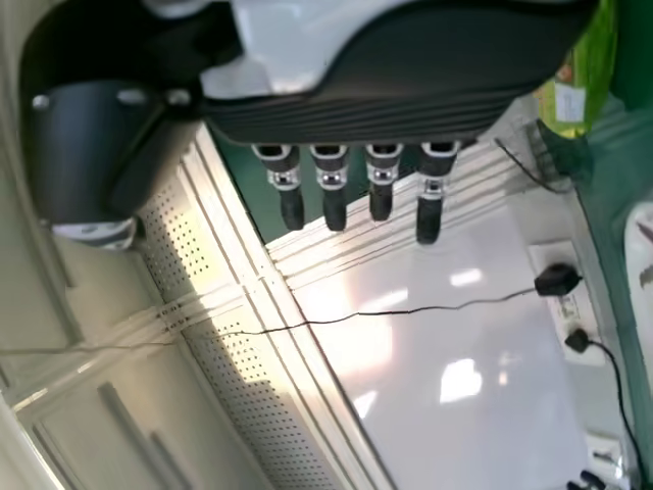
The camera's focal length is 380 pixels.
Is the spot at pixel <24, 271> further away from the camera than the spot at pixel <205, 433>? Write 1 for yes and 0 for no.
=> 0
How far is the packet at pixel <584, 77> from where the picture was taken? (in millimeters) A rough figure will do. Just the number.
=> 174
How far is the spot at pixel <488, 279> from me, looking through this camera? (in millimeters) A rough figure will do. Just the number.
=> 652
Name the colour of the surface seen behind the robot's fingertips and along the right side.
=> Green and white
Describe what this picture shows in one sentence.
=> A black and white robotic hand with its fingers extended is seen above a glossy white surface, with plugs and black cables on the right, a green and yellow packet at the top right, and pale perforated panels on the left.
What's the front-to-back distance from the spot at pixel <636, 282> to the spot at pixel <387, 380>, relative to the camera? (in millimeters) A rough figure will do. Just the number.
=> 495
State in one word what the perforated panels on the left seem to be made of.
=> Metal
